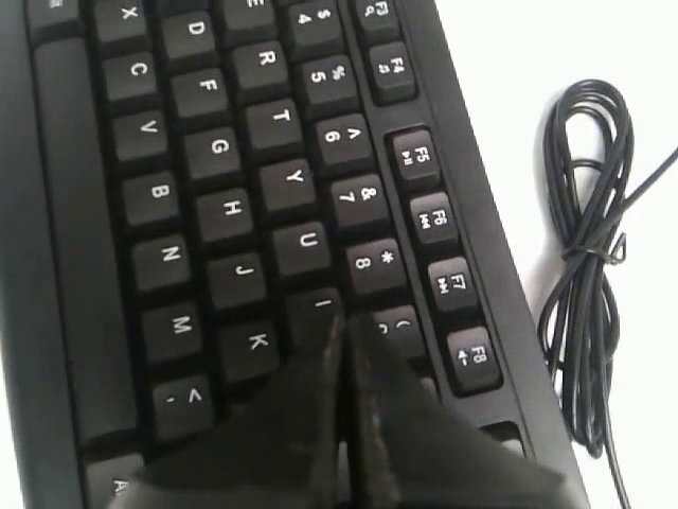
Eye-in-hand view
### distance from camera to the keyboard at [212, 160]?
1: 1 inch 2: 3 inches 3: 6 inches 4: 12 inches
3

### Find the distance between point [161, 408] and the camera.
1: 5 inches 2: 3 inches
1

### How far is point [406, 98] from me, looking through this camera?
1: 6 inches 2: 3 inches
1

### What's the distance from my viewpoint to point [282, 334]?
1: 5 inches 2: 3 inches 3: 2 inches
1

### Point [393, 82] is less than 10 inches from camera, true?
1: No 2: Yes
2

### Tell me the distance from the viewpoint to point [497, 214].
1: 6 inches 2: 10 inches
1

